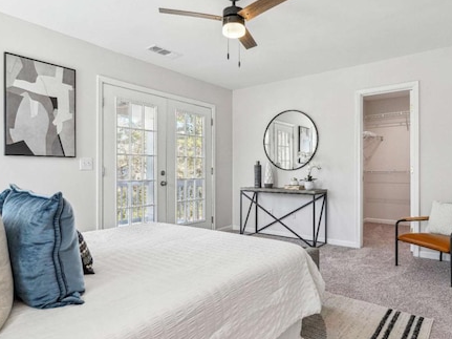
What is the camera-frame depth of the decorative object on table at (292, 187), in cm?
469.1
